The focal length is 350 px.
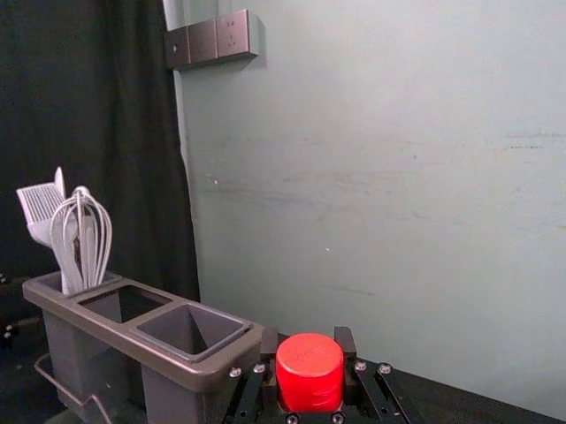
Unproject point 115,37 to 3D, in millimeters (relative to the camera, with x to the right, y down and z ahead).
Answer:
(-395, -416, 817)

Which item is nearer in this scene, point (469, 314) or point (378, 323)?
point (469, 314)

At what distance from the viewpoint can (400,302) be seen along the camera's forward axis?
72.2cm

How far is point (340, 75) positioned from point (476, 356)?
611mm

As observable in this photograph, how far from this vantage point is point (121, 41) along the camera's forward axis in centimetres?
82.5

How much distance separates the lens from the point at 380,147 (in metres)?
0.68

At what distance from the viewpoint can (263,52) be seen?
0.77m

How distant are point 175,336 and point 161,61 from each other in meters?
0.81

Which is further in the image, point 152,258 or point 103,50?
point 152,258

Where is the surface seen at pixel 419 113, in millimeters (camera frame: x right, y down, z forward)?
(250, -181, 632)

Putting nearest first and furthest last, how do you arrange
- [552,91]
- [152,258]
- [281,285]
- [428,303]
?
[552,91]
[428,303]
[281,285]
[152,258]

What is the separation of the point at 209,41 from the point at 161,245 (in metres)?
0.53

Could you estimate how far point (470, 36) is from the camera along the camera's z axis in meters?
0.57

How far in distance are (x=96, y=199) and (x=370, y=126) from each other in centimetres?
66.3

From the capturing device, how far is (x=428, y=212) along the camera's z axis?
2.161 feet

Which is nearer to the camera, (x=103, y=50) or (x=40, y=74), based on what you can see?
(x=40, y=74)

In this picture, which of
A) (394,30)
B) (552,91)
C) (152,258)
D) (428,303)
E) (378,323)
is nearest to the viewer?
(552,91)

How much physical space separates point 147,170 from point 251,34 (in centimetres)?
42.5

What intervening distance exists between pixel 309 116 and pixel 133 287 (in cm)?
55.3

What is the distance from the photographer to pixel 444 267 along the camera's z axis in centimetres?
66.3

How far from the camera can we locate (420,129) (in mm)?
636

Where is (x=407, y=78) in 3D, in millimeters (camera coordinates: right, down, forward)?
(227, -245, 630)

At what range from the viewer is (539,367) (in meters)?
0.61
